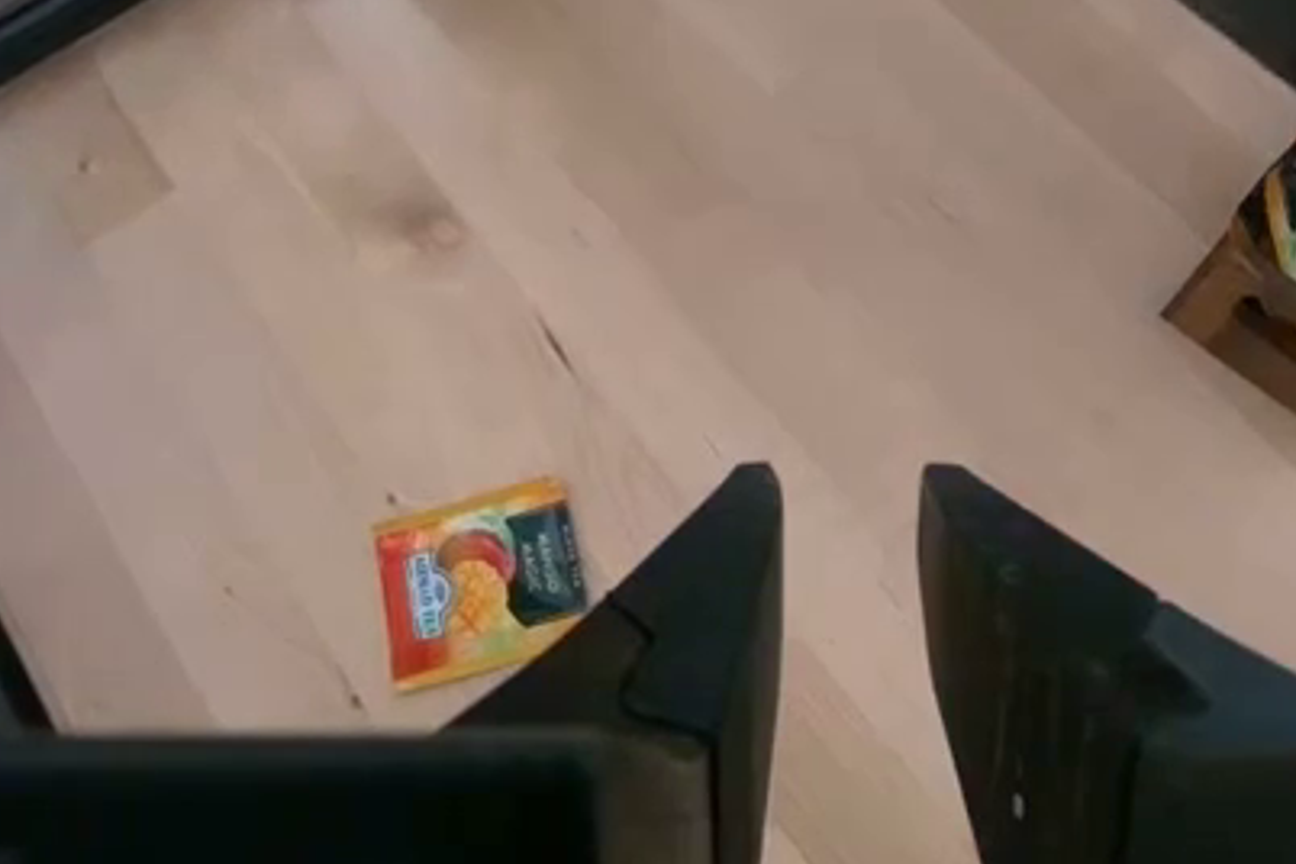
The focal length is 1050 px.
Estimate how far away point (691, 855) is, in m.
0.051
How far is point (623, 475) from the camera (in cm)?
41.4
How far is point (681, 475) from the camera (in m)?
0.412
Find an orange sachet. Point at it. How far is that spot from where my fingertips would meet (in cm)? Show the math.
Where the fingertips would meet: at (873, 514), depth ≈ 10.9 cm
Orange sachet: at (481, 581), depth ≈ 39.7 cm
Ahead = object depth - fingertip depth = 39.7 - 10.9 = 28.8 cm
Right of the fingertips ≈ -12.0 cm
Down from the fingertips ≈ 7.5 cm
Total distance = √(ahead² + right² + down²) = √(28.8² + (-12.0)² + 7.5²) = 32.1 cm
